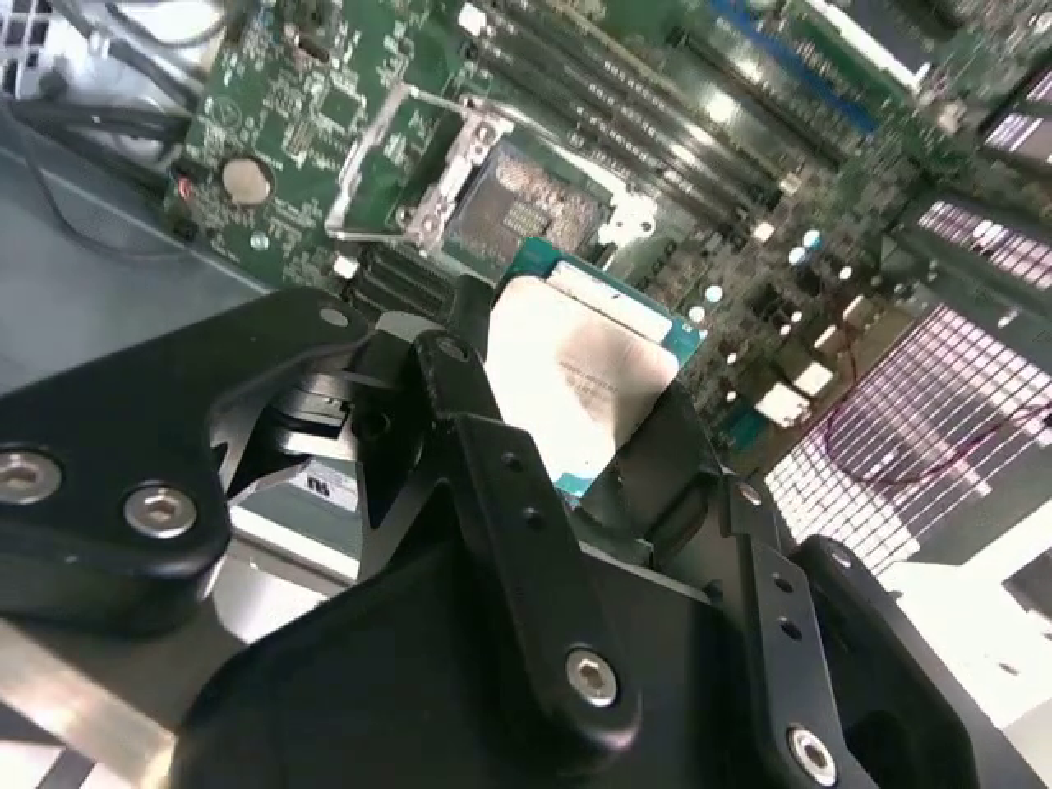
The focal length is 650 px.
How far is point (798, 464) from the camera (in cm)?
31.1
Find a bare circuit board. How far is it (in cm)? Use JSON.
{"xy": [729, 152], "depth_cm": 28.3}
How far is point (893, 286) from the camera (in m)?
0.308
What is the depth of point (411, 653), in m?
0.066
